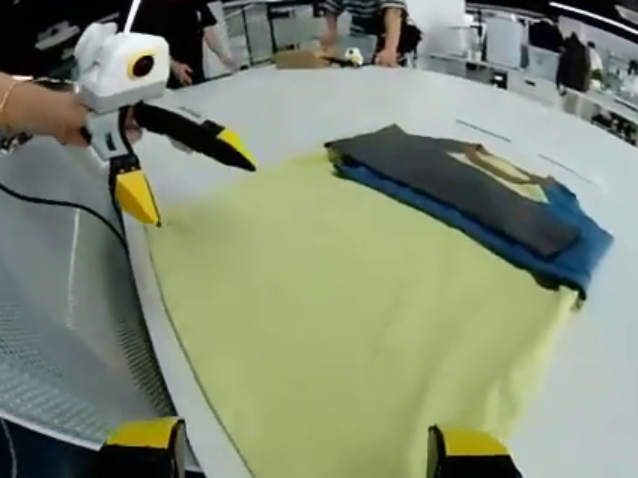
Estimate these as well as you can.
Operator: Which is further off, the spot at pixel (554, 326) or the spot at pixel (334, 427)? Answer in JSON.
Robot: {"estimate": "spot at pixel (554, 326)"}
Operator: Which is further off, the spot at pixel (480, 427) or the spot at pixel (160, 124)? Answer in JSON.
Robot: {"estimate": "spot at pixel (160, 124)"}
Operator: Which is further off, the spot at pixel (116, 361) or the spot at pixel (224, 87)? Answer in JSON.
Robot: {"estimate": "spot at pixel (224, 87)"}
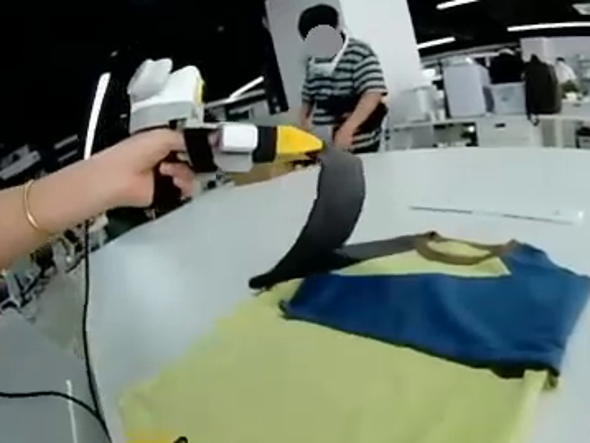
Operator: Which is further off, the spot at pixel (505, 407) or the spot at pixel (450, 228)? Answer in JSON.
Robot: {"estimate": "spot at pixel (450, 228)"}
Operator: Which is further off, the spot at pixel (341, 180) or the spot at pixel (500, 140)? Answer in JSON.
Robot: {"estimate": "spot at pixel (500, 140)"}
Operator: Which is further off, the spot at pixel (567, 20) or the spot at pixel (299, 335)? Answer in JSON.
Robot: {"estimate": "spot at pixel (567, 20)"}
